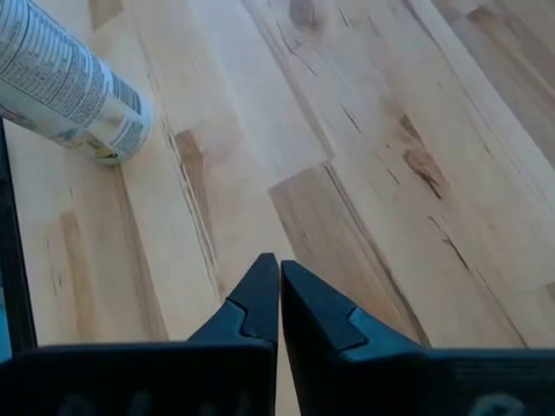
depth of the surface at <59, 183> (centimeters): 26.6
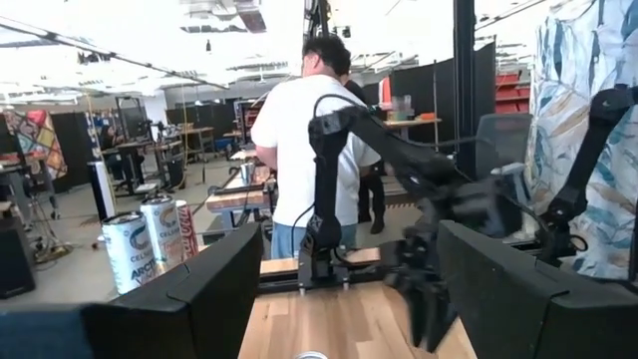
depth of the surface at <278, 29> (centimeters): 462.9
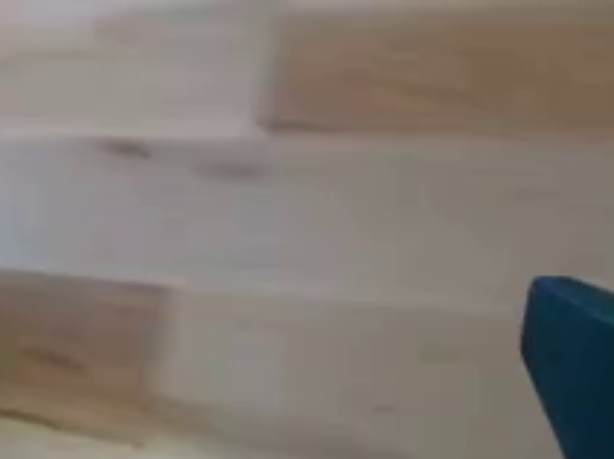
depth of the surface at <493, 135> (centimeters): 24.1
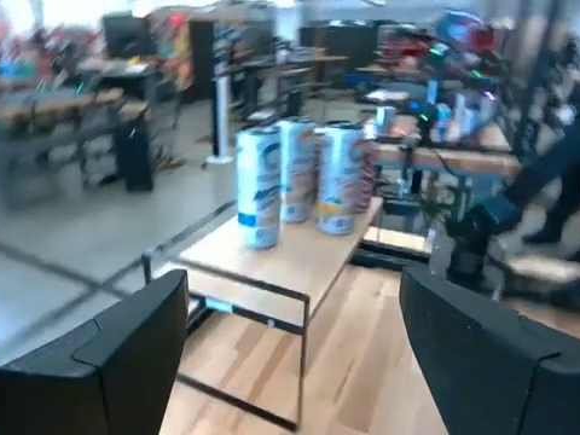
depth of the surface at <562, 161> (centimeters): 57.9
